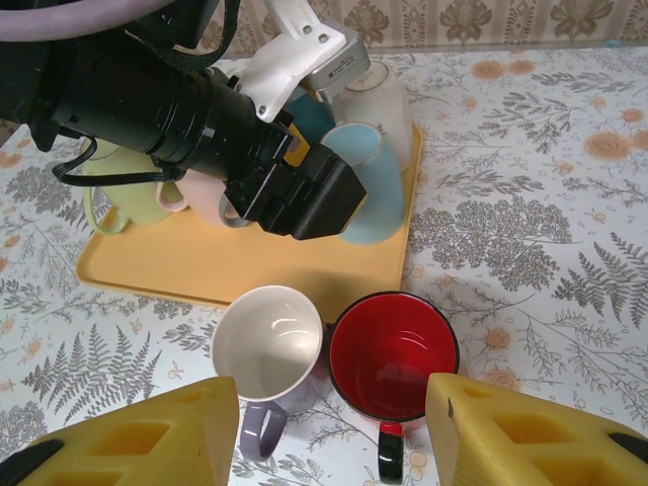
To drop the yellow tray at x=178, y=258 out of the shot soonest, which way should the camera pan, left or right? right
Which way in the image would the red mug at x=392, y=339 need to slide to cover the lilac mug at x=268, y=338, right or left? left
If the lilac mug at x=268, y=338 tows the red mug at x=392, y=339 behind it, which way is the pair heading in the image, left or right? left
